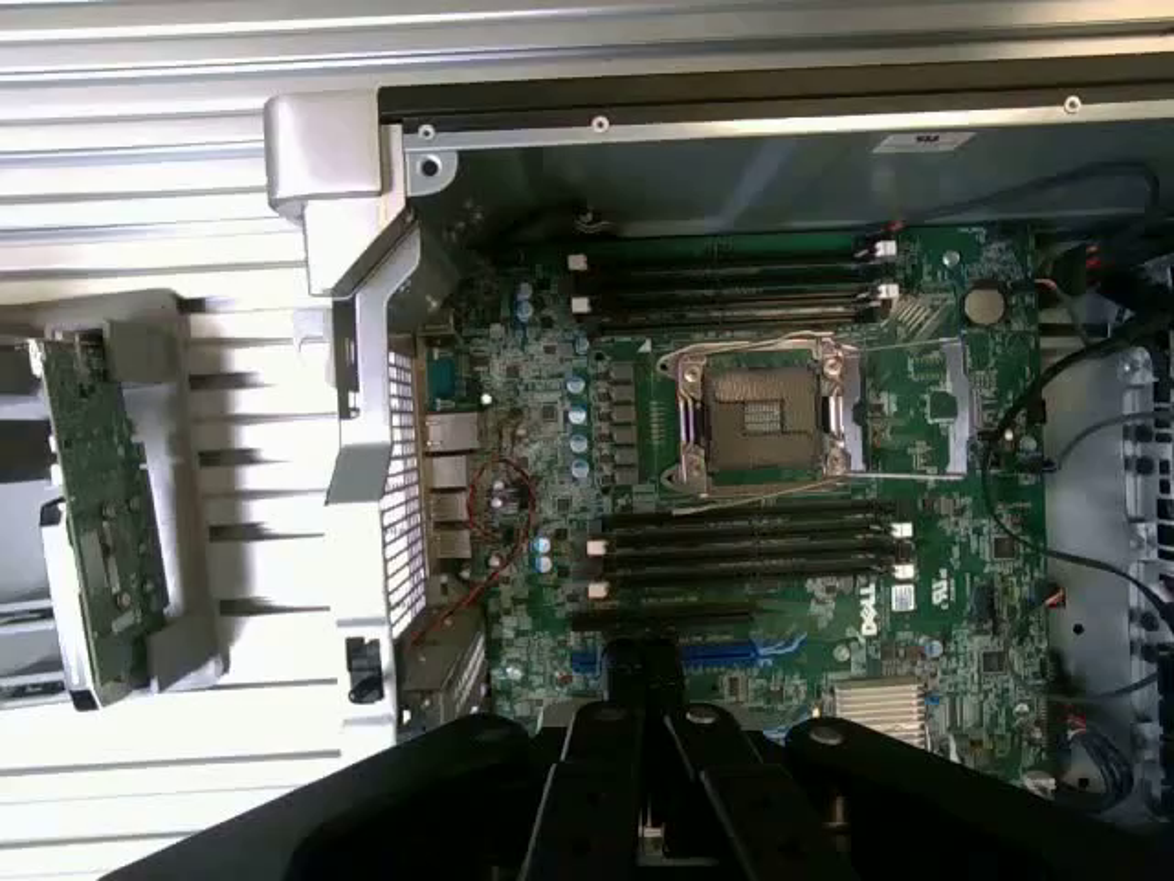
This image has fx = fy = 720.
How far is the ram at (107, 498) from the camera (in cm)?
32.4
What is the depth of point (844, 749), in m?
0.10
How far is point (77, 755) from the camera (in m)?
0.38
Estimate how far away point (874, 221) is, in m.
0.34
